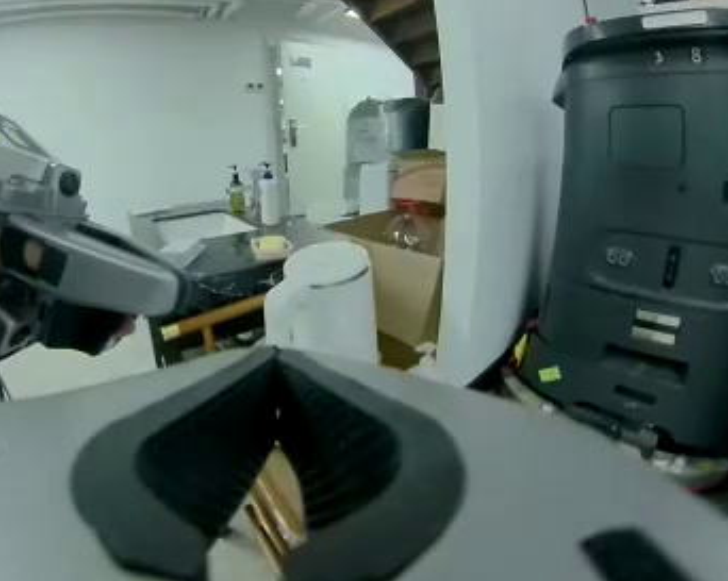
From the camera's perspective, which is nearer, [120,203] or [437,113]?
[437,113]

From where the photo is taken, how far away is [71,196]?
0.528 ft

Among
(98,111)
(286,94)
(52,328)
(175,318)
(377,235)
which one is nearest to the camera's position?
(52,328)

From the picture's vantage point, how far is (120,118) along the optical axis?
1950 mm

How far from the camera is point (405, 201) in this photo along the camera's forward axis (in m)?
1.384

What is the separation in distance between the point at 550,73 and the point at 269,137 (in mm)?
2722

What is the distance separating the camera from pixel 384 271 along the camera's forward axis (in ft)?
3.338

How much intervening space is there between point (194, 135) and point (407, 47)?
206.0 cm

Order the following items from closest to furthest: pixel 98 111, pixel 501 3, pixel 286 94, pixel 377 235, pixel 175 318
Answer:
pixel 175 318 < pixel 501 3 < pixel 377 235 < pixel 98 111 < pixel 286 94

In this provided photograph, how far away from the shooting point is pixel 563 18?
3.055 ft

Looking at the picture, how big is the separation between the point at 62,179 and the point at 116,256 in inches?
3.93

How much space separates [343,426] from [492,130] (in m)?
0.799

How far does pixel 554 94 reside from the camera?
705mm

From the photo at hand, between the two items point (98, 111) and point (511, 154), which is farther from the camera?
point (98, 111)

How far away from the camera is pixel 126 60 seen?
178.5 cm

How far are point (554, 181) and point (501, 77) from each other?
1.662 feet

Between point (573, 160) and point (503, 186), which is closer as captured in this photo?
point (573, 160)

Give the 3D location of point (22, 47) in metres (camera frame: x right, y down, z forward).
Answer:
(-2.716, -1.805, 1.151)

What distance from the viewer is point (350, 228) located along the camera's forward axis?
130.5cm

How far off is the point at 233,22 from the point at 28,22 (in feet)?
6.425

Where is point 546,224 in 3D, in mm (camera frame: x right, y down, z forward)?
(633, -196, 1073)

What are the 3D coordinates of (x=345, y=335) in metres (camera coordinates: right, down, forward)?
(-0.026, 0.067, 0.491)

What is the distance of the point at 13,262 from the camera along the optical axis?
0.368 ft
